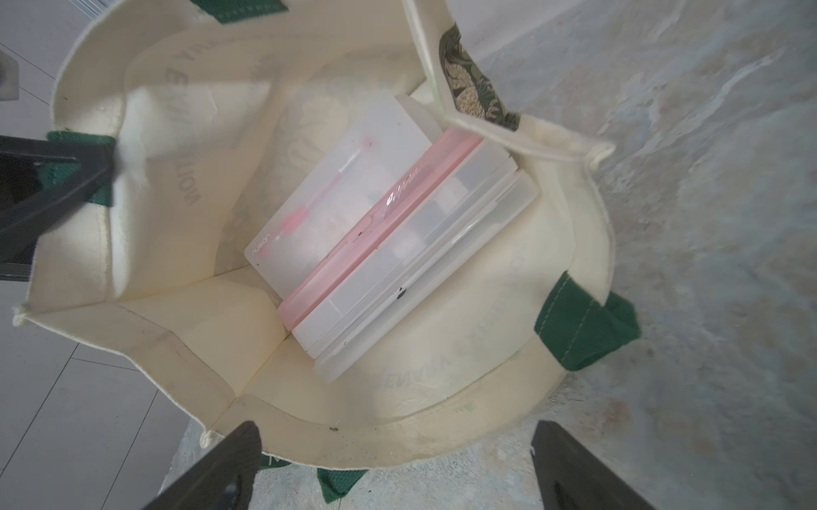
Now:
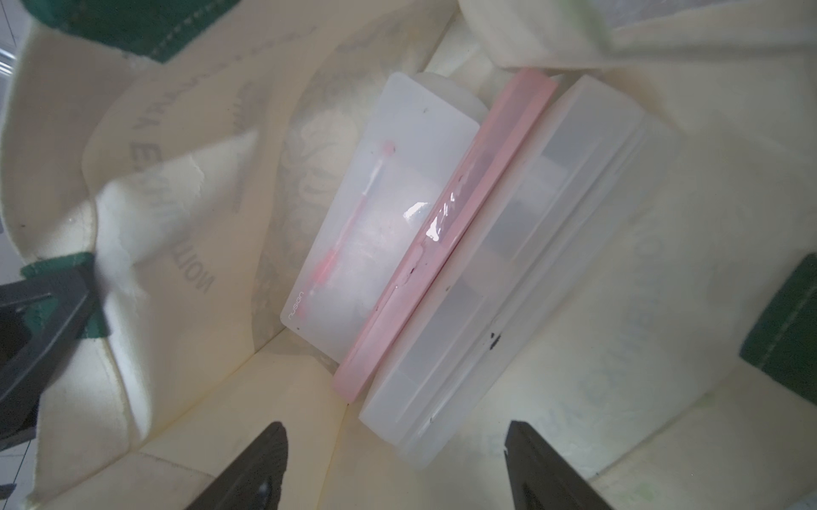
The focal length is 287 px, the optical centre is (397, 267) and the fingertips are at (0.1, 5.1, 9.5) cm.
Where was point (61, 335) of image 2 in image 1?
[77, 192]
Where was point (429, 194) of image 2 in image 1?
[385, 184]
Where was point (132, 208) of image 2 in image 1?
[156, 115]
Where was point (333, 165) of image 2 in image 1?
[321, 140]
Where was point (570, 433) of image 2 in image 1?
[441, 374]
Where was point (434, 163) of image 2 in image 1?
[394, 163]
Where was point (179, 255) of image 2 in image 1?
[181, 166]
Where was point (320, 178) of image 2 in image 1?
[308, 147]
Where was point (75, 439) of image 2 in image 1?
[62, 278]
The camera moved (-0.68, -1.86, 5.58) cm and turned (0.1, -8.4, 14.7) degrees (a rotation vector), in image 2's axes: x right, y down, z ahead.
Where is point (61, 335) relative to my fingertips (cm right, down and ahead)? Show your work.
Match in image 1: (77, 192)
Lens distortion: small
Without the rotation = (77, 192) rotated by (-0.1, 8.4, -14.7) degrees = (152, 270)
Disparity in x = 152 − 61 = 91 px
Pixels from centre = 152 − 397 = -245 px
Depth = (focal length × move right − pixels from centre × move ahead) / disparity = (287 × (-0.68) − (-245) × 5.58) / 91 = (-195.16 − (-1367.1)) / 91 = 1171.94 / 91 = 12.9 cm
Right of the camera ≈ -15.2 cm
Down from the camera ≈ 2.9 cm
Offset = (right, down, depth) − fingertips = (-15.2, 2.9, 12.9) − (0.1, 5.1, 9.5) = (-15.3, -2.2, 3.4) cm
Is that point where the fingertips would close? no
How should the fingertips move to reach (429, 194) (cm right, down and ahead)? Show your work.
Match in image 1: (385, 184)
Lens distortion: small, but non-square pixels can throw off triangulation
Estimated depth ≈ 18.3 cm
Right of the camera ≈ 2.0 cm
Down from the camera ≈ -4.3 cm
Offset = (right, down, depth) − fingertips = (2.0, -4.3, 18.3) − (0.1, 5.1, 9.5) = (1.9, -9.4, 8.8) cm
Is that point where the fingertips would close? no
